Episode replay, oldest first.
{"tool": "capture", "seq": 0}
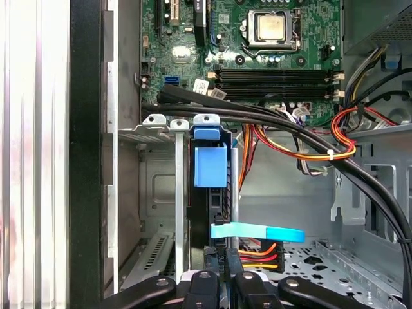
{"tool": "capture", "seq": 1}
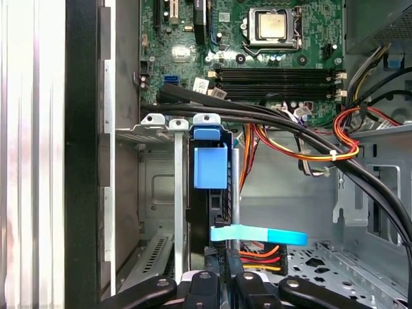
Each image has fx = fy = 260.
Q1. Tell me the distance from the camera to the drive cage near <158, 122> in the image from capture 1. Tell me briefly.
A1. 16.2 centimetres.

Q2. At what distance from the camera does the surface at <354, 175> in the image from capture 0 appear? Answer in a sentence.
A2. Its depth is about 22.7 centimetres.

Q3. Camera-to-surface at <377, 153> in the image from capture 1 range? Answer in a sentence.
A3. Its depth is about 25.1 centimetres.

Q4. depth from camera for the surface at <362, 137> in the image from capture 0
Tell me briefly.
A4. Close to 27.1 centimetres.

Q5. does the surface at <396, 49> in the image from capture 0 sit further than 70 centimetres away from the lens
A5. No

